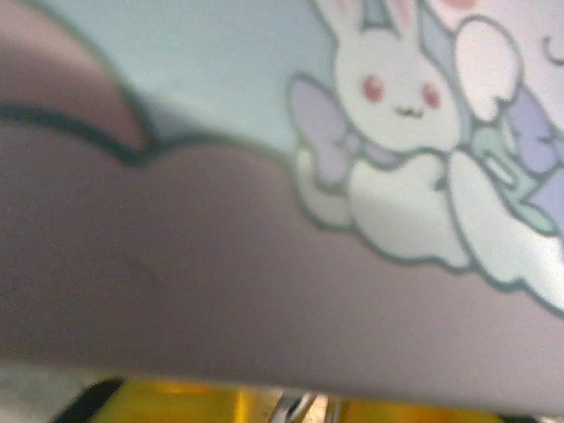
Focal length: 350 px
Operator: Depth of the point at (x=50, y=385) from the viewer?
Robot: That's 7.5 cm.
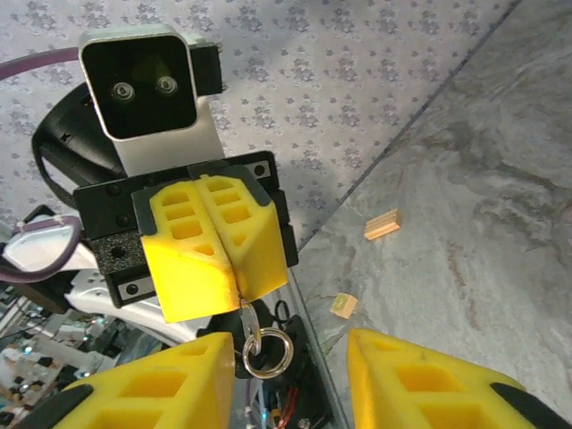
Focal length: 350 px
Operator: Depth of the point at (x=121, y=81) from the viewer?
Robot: That's 14.4 cm.
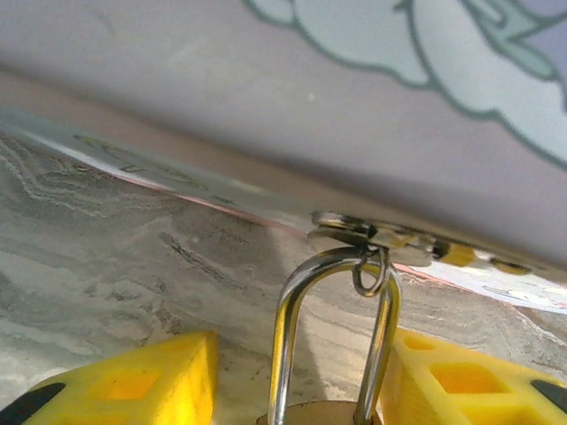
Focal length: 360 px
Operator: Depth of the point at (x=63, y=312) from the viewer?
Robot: That's 8.8 cm.
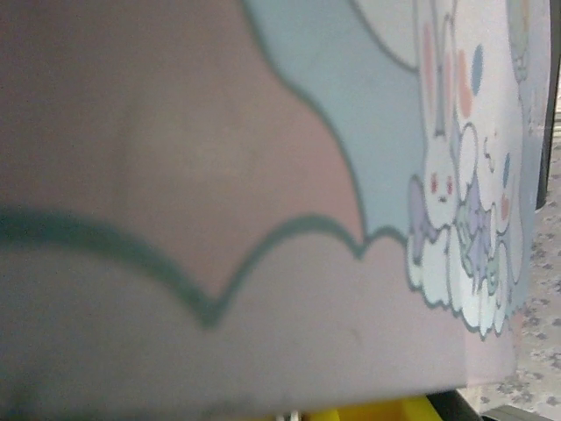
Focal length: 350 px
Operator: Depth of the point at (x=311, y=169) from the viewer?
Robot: That's 5.9 cm.
